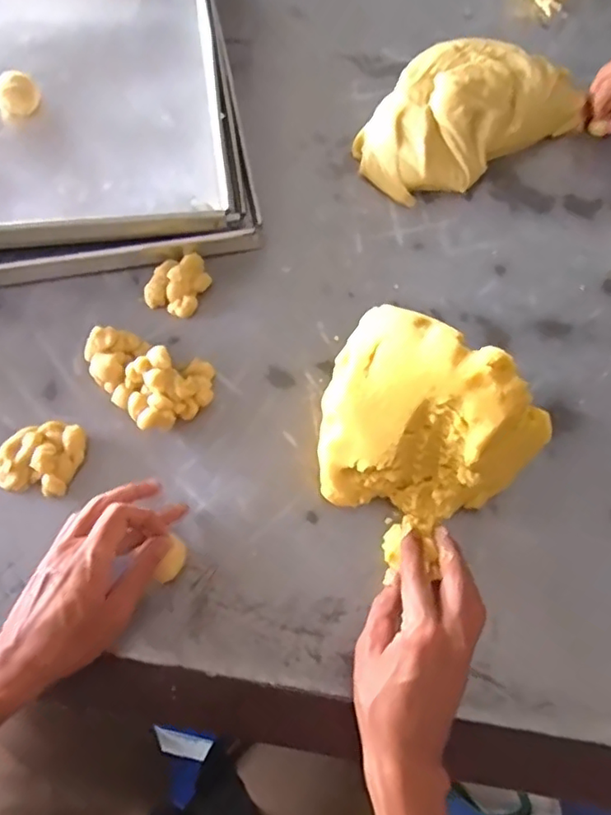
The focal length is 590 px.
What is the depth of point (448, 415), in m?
0.396
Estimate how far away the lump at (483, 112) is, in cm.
62.9
